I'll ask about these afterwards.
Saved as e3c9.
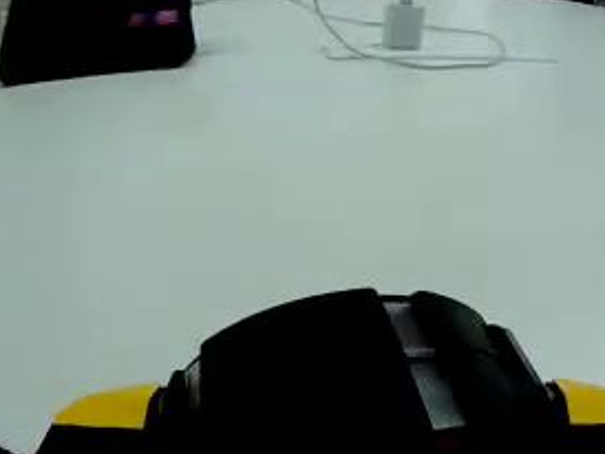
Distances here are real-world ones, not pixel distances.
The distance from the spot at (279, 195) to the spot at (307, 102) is 14.2 cm.
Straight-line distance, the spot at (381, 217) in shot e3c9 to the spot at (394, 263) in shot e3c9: 3.8 cm.
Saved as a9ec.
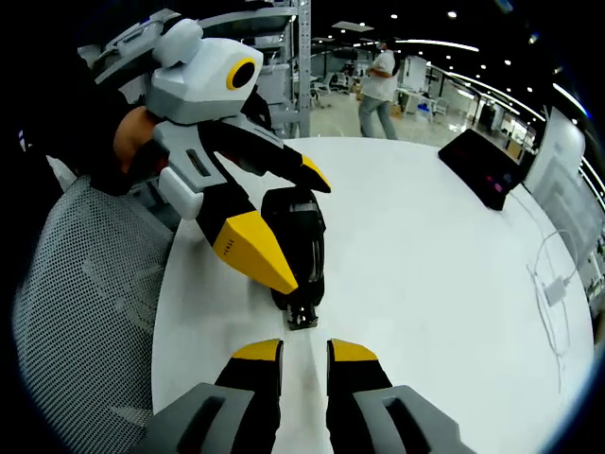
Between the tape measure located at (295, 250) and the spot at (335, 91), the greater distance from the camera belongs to the spot at (335, 91).
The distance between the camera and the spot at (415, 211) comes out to 25.6 cm.
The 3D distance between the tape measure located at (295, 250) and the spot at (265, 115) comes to 99.2 cm.
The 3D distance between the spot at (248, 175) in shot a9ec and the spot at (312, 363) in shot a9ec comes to 32.0 cm.
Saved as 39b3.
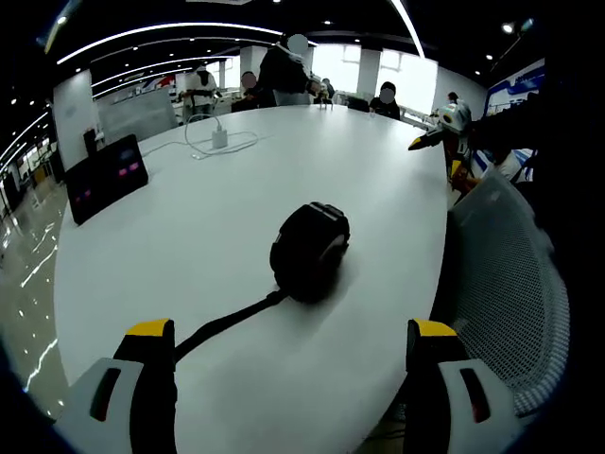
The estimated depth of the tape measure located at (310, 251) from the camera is 16.2 cm.
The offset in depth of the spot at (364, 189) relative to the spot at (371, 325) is 21.0 cm.
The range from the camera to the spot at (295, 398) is 12.6 cm.
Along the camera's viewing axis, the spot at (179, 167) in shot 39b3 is 44.0 cm out.
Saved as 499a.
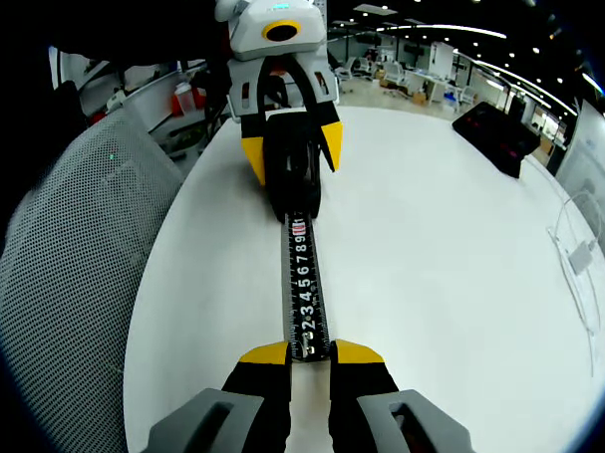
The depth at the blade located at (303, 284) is 14.1 cm.
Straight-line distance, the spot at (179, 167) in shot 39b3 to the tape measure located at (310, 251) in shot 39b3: 45.9 cm.
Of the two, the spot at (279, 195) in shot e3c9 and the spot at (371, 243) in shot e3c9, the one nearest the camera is the spot at (371, 243) in shot e3c9.
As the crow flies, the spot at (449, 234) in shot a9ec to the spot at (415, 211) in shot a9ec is 6.1 cm.
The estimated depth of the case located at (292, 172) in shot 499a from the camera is 17.8 cm.
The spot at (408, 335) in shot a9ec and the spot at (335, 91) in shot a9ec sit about 548.5 cm from each other.
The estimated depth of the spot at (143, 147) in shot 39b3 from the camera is 61.7 cm.
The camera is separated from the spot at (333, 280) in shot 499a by 14.9 cm.
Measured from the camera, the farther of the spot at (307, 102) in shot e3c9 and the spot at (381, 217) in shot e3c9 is the spot at (307, 102) in shot e3c9.
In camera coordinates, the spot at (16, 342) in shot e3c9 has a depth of 17.5 cm.
